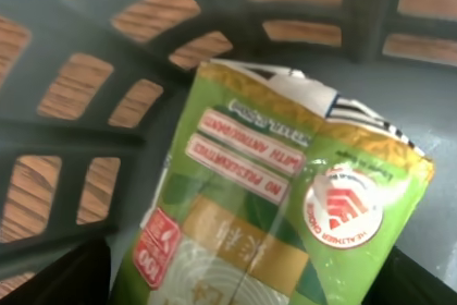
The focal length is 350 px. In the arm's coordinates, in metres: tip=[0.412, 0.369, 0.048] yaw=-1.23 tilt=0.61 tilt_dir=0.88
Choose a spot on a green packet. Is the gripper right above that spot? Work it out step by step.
Green packet: at (282, 205)
Spot straight below the gripper: (225, 256)
Gap right in the picture ≈ 0.021 m
Gap up in the picture ≈ 0.019 m
Picture right, in the arm's axes = (cos(yaw), sin(yaw)) = (cos(-1.23), sin(-1.23)) = (0.334, -0.942)
Picture up, in the arm's axes = (-sin(yaw), cos(yaw)) = (0.942, 0.334)
Move = gap right * picture right + gap up * picture up = 0.021 * (0.334, -0.942) + 0.019 * (0.942, 0.334) = (0.025, -0.013) m
New position = tip + move = (0.412, 0.369) + (0.025, -0.013) = (0.437, 0.356) m
Length of the move = sqrt(0.025^2 + (-0.013)^2) = 0.028 m
Lined up (within 0.02 m)? 0.028 >= 0.02, so no
